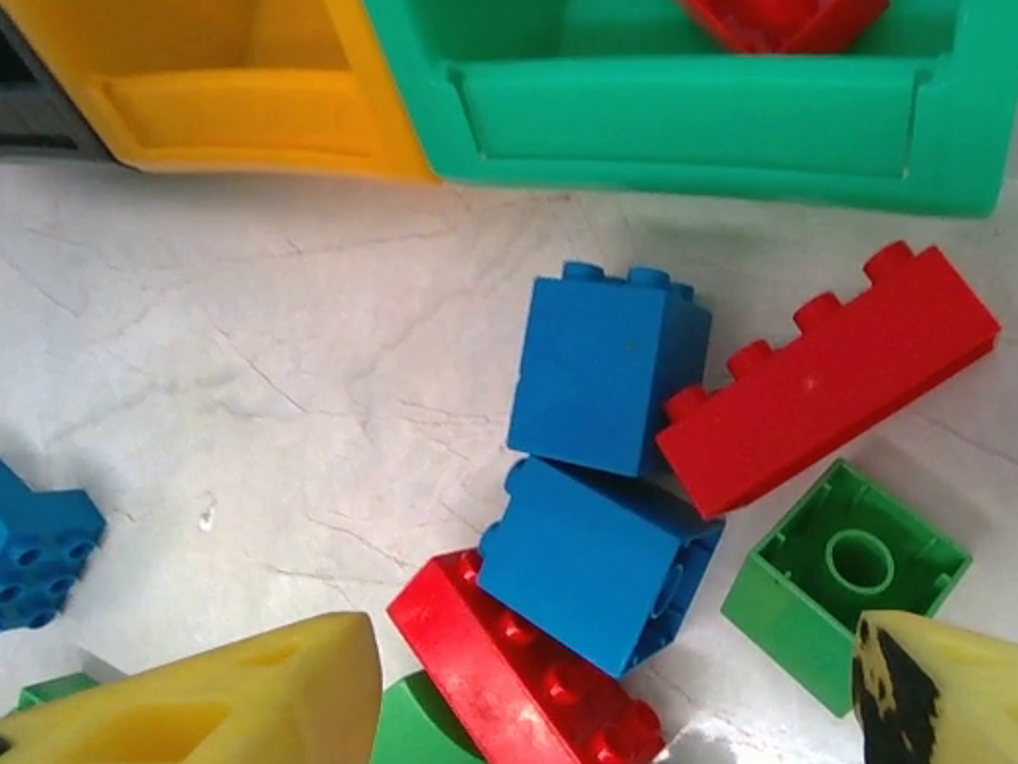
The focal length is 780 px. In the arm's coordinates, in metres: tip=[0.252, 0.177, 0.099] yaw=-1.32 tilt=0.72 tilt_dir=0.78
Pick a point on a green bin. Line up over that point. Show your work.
Green bin: at (730, 101)
Spot straight below the gripper: (744, 585)
Error right in the image ≈ 0.005 m
Error up in the image ≈ 0.088 m
Image right, in the arm's axes = (cos(yaw), sin(yaw)) = (cos(-1.32), sin(-1.32)) = (0.248, -0.969)
Image up, in the arm's axes = (-sin(yaw), cos(yaw)) = (0.969, 0.248)
Move = error right · image right + error up · image up = 0.005 · (0.248, -0.969) + 0.088 · (0.969, 0.248) = (0.087, 0.017) m
Goal = tip + move = (0.252, 0.177) + (0.087, 0.017) = (0.339, 0.194) m
Distance to move = √(0.087² + 0.017²) = 0.089 m
Lined up to begin with (within 0.02 m)? 0.089 ≥ 0.02, so no
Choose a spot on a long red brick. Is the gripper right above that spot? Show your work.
Long red brick: at (829, 378)
Spot straight below the gripper: (744, 585)
Error right in the image ≈ 0.018 m
Error up in the image ≈ 0.038 m
Image right, in the arm's axes = (cos(yaw), sin(yaw)) = (cos(-1.32), sin(-1.32)) = (0.248, -0.969)
Image up, in the arm's axes = (-sin(yaw), cos(yaw)) = (0.969, 0.248)
Move = error right · image right + error up · image up = 0.018 · (0.248, -0.969) + 0.038 · (0.969, 0.248) = (0.041, -0.008) m
Goal = tip + move = (0.252, 0.177) + (0.041, -0.008) = (0.293, 0.169) m
Distance to move = √(0.041² + (-0.008)²) = 0.042 m
Lined up (within 0.02 m)? 0.042 ≥ 0.02, so no
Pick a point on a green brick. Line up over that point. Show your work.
Green brick: at (849, 575)
Spot straight below the gripper: (744, 585)
Error right in the image ≈ 0.017 m
Error up in the image ≈ 0.001 m
Image right, in the arm's axes = (cos(yaw), sin(yaw)) = (cos(-1.32), sin(-1.32)) = (0.248, -0.969)
Image up, in the arm's axes = (-sin(yaw), cos(yaw)) = (0.969, 0.248)
Move = error right · image right + error up · image up = 0.017 · (0.248, -0.969) + 0.001 · (0.969, 0.248) = (0.005, -0.016) m
Goal = tip + move = (0.252, 0.177) + (0.005, -0.016) = (0.257, 0.161) m
Distance to move = √(0.005² + (-0.016)²) = 0.017 m
Lined up to begin with (within 0.02 m)? 0.017 < 0.02, so yes
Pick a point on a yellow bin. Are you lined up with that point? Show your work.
Yellow bin: at (198, 22)
Spot straight below the gripper: (744, 585)
Error right in the image ≈ -0.167 m
Error up in the image ≈ 0.162 m
Image right, in the arm's axes = (cos(yaw), sin(yaw)) = (cos(-1.32), sin(-1.32)) = (0.248, -0.969)
Image up, in the arm's axes = (-sin(yaw), cos(yaw)) = (0.969, 0.248)
Move = error right · image right + error up · image up = -0.167 · (0.248, -0.969) + 0.162 · (0.969, 0.248) = (0.116, 0.202) m
Goal = tip + move = (0.252, 0.177) + (0.116, 0.202) = (0.368, 0.379) m
Distance to move = √(0.116² + 0.202²) = 0.233 m
Lined up (within 0.02 m)? 0.233 ≥ 0.02, so no
